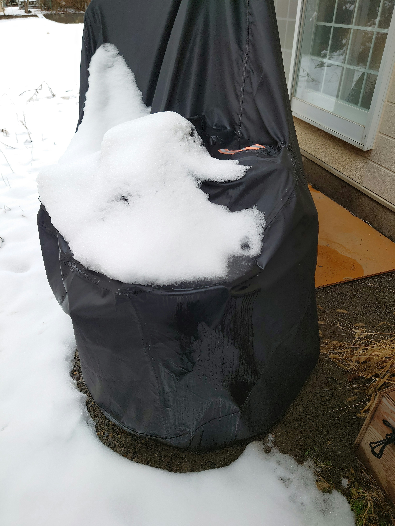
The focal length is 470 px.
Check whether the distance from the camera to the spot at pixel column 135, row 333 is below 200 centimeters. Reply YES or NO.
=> YES.
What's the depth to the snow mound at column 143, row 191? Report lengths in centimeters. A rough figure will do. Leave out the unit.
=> 108
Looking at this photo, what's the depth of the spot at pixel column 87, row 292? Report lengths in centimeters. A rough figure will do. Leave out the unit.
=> 110
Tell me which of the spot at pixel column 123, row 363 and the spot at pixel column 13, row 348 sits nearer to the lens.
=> spot at pixel column 123, row 363
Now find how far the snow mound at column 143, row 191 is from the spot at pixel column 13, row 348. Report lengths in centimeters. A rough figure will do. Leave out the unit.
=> 85
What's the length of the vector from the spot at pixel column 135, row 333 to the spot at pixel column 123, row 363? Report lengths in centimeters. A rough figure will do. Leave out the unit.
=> 11
